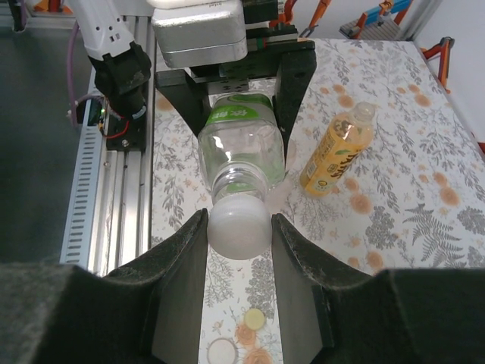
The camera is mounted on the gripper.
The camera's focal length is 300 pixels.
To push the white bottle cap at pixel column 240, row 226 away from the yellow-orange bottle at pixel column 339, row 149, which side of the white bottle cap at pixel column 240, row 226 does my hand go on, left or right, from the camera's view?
Right.

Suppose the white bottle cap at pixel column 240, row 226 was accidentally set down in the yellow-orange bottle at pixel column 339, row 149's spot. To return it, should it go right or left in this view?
Left.

